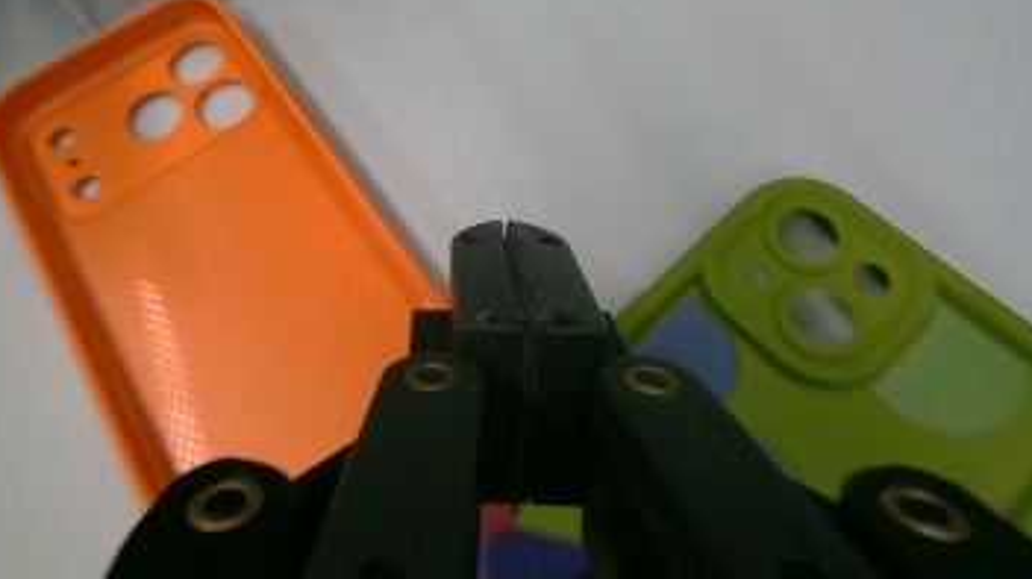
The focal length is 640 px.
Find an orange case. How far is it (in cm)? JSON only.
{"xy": [239, 283], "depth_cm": 15.7}
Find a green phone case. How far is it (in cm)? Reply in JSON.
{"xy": [871, 365], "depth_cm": 12.2}
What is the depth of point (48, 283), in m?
0.156
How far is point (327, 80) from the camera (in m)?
0.180
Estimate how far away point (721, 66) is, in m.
0.168
